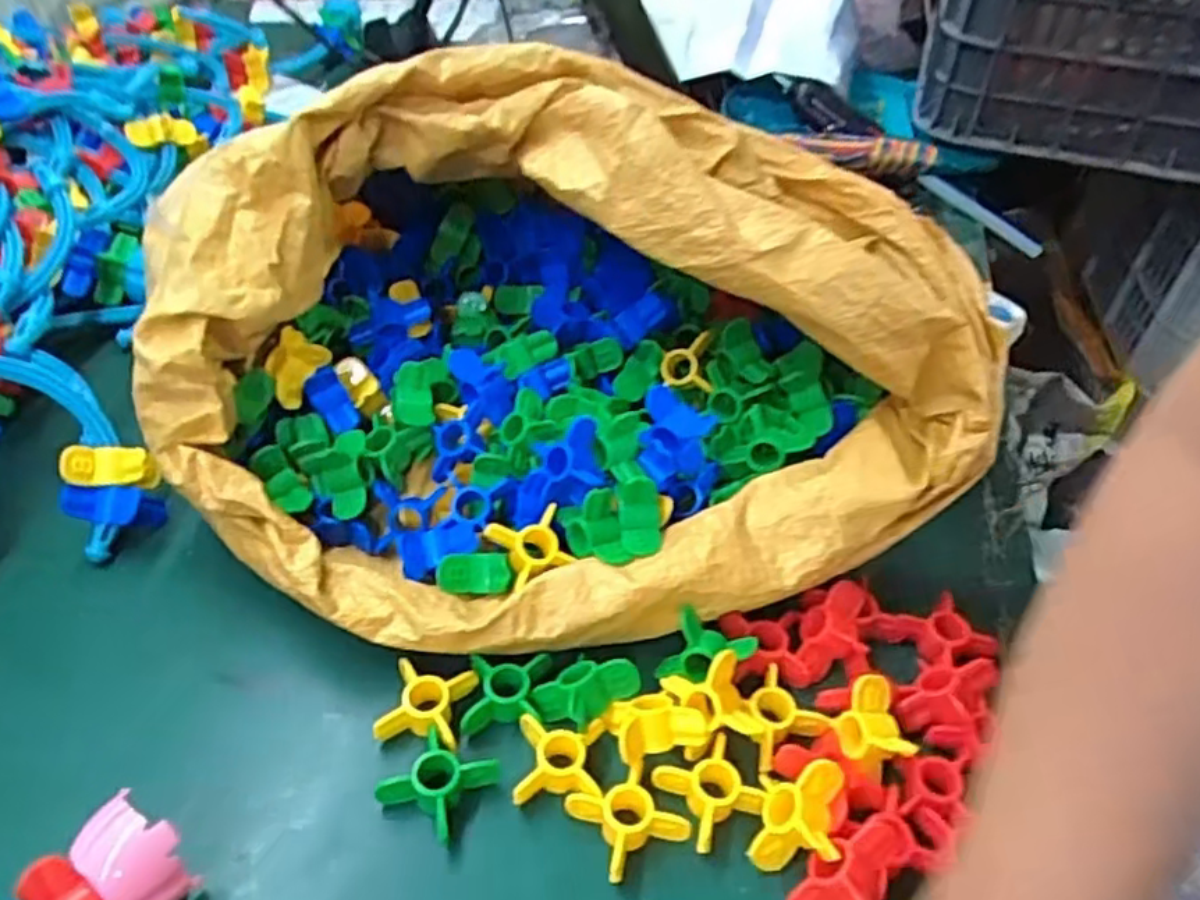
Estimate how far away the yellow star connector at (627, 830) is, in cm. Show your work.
Edge pixels: (567, 794), (621, 882)
True size ≈ 4.9 cm
Apparent size = √((621 − 567)² + (882 − 794)²) = 103 px
Focal length ≈ 860 px
Depth = focal length × true size / apparent size = 860 × 4.9 / 103 = 40.9 cm
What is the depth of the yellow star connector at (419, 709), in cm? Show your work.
Edge pixels: (372, 725), (457, 741)
True size ≈ 4.4 cm
Apparent size = √((457 − 372)² + (741 − 725)²) = 86 px
Depth = focal length × true size / apparent size = 860 × 4.4 / 86 = 44.0 cm
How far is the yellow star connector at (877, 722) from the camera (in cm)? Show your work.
Edge pixels: (866, 674), (903, 757)
True size ≈ 4.6 cm
Apparent size = √((903 − 866)² + (757 − 674)²) = 91 px
Depth = focal length × true size / apparent size = 860 × 4.6 / 91 = 43.5 cm
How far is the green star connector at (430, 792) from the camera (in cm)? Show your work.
Edge pixels: (497, 762), (438, 838)
True size ≈ 4.7 cm
Apparent size = √((497 − 438)² + (838 − 762)²) = 96 px
Depth = focal length × true size / apparent size = 860 × 4.7 / 96 = 42.1 cm
